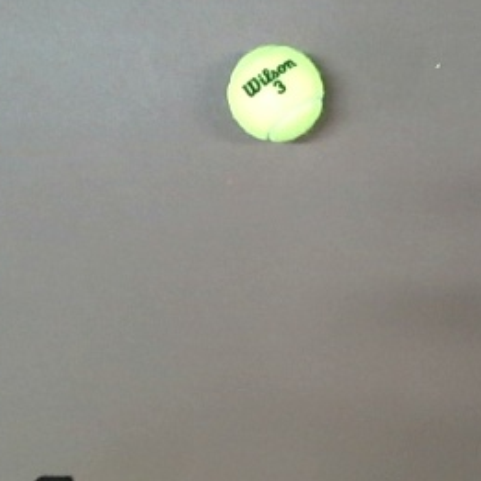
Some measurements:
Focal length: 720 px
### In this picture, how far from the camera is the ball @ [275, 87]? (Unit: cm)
49.0

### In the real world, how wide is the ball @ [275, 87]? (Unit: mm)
64

